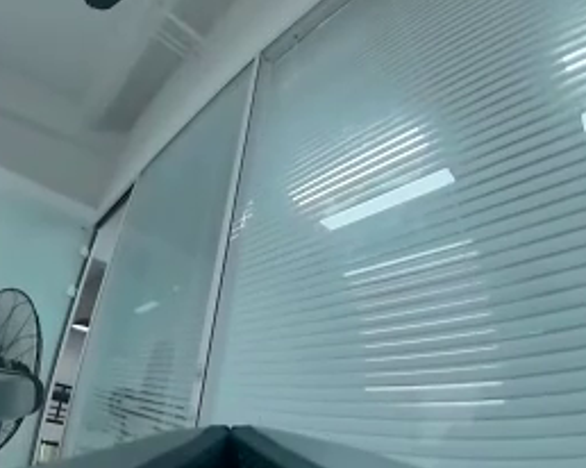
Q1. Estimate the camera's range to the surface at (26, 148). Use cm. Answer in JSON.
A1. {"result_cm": 229.6}

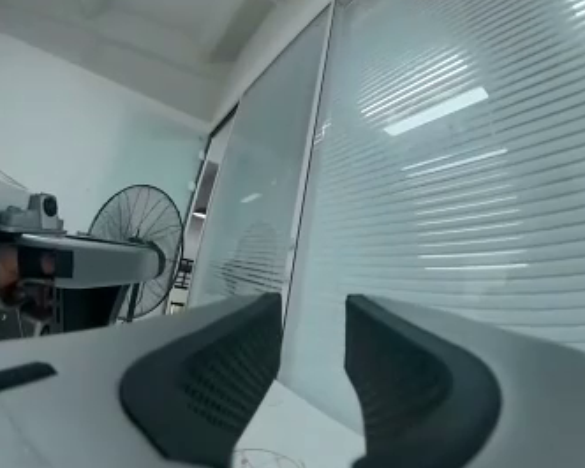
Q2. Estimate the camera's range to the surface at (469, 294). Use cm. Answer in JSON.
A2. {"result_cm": 38.5}

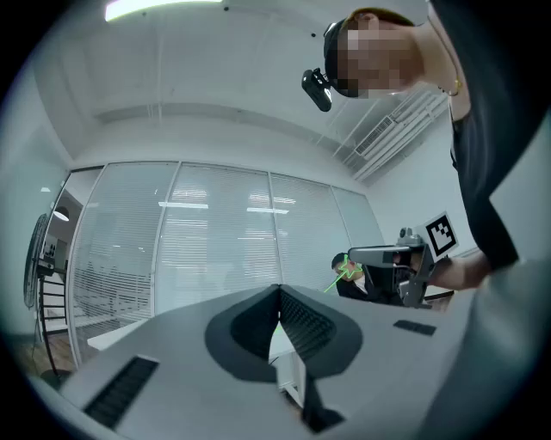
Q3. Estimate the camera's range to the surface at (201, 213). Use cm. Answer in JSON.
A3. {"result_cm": 111.7}

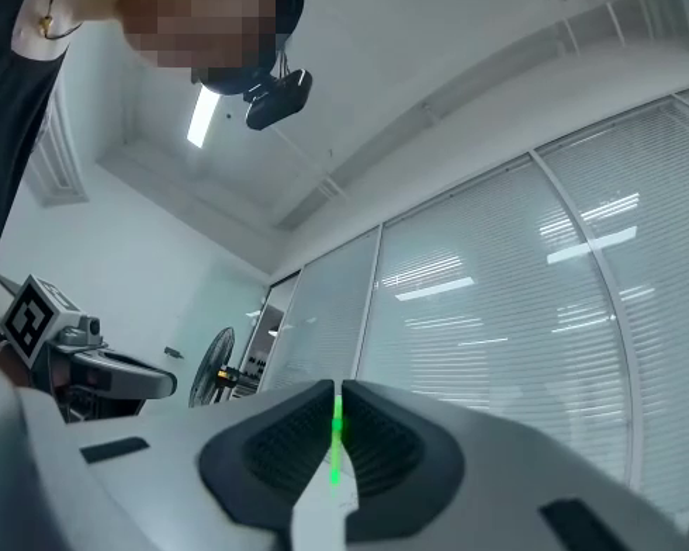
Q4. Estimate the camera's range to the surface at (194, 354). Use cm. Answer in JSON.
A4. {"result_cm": 203.8}

